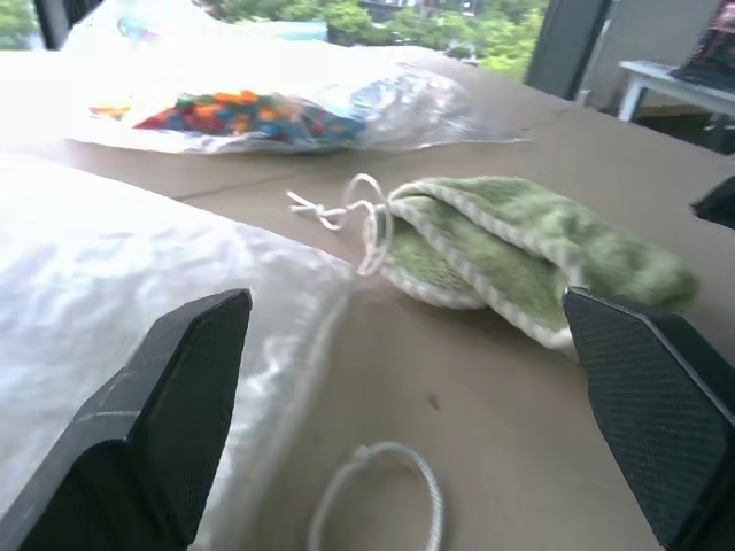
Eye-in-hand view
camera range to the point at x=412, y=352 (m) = 0.196
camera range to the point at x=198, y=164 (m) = 0.318
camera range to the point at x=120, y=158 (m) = 0.307
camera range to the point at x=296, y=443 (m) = 0.151
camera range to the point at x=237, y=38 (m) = 0.414
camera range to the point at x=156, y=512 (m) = 0.062
